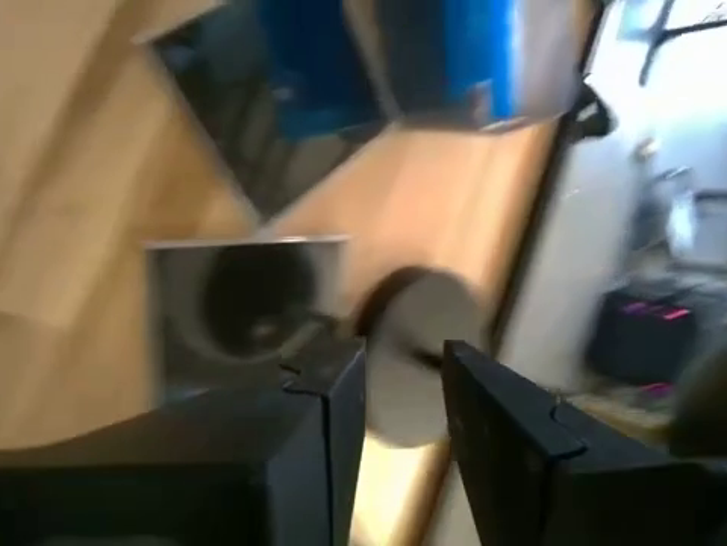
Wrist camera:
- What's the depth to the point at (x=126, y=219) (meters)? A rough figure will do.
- 0.25 m
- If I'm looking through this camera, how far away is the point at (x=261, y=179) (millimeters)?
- 303 mm
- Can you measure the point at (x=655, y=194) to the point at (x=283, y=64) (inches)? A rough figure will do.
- 127 in
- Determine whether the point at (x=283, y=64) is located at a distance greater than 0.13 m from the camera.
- Yes
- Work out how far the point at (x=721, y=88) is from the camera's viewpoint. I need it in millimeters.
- 3168 mm
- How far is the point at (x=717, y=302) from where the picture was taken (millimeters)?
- 2530 mm
